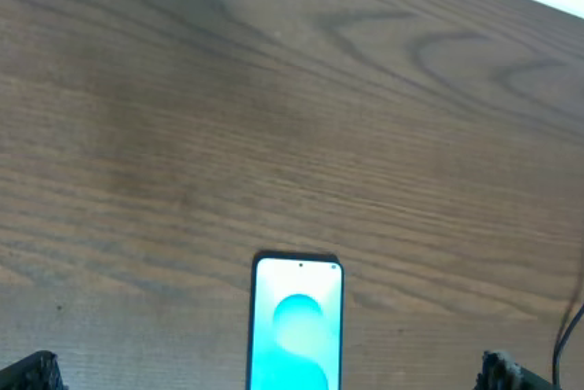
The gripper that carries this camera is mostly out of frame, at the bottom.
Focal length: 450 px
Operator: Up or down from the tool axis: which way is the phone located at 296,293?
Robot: down
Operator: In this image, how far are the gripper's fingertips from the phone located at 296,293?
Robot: approx. 25.5 cm
